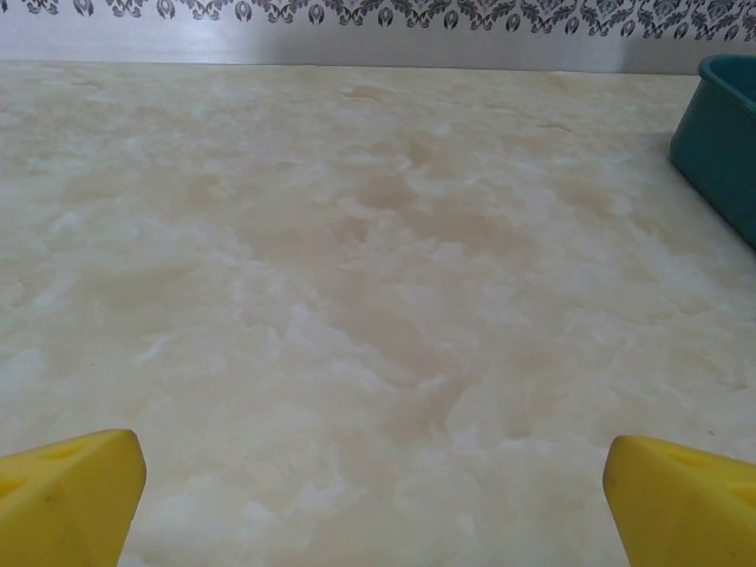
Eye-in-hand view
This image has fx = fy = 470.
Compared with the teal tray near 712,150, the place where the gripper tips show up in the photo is lower.
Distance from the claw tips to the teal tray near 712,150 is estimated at 0.324 m.
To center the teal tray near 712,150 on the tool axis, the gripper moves 0.219 m right and 0.021 m up.
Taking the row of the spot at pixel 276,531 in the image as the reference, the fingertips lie above it.
